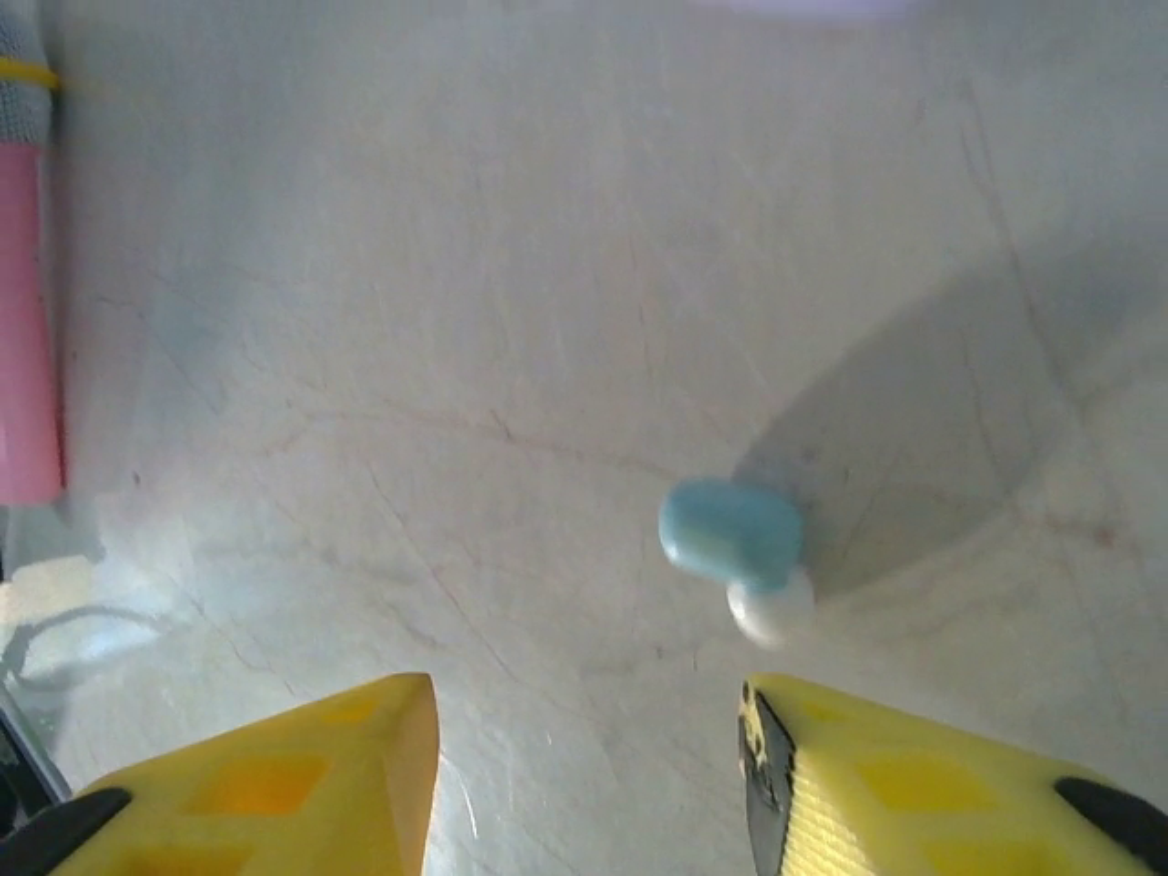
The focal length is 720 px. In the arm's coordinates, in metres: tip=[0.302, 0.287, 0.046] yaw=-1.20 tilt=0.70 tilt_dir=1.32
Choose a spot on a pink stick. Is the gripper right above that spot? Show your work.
Pink stick: pixel (28, 329)
Spot straight below the gripper: (704, 633)
Offset right in the image ≈ -0.262 m
Offset up in the image ≈ 0.066 m
Image right, in the arm's axes = (cos(yaw), sin(yaw)) = (cos(-1.20), sin(-1.20)) = (0.362, -0.932)
Image up, in the arm's axes = (-sin(yaw), cos(yaw)) = (0.932, 0.362)
Move = offset right · image right + offset up · image up = -0.262 · (0.362, -0.932) + 0.066 · (0.932, 0.362) = (-0.033, 0.268) m
Goal = tip + move = (0.302, 0.287) + (-0.033, 0.268) = (0.269, 0.555) m
Length of the move = √((-0.033)² + 0.268²) = 0.270 m
Lined up (within 0.02 m)? 0.270 ≥ 0.02, so no
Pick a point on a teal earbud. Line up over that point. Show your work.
Teal earbud: pixel (734, 533)
Spot straight below the gripper: (704, 633)
Offset right in the image ≈ 0.009 m
Offset up in the image ≈ 0.019 m
Image right, in the arm's axes = (cos(yaw), sin(yaw)) = (cos(-1.20), sin(-1.20)) = (0.362, -0.932)
Image up, in the arm's axes = (-sin(yaw), cos(yaw)) = (0.932, 0.362)
Move = offset right · image right + offset up · image up = 0.009 · (0.362, -0.932) + 0.019 · (0.932, 0.362) = (0.021, -0.002) m
Goal = tip + move = (0.302, 0.287) + (0.021, -0.002) = (0.323, 0.285) m
Length of the move = √(0.021² + (-0.002)²) = 0.021 m
Lined up before the move (within 0.02 m)? 0.021 ≥ 0.02, so no
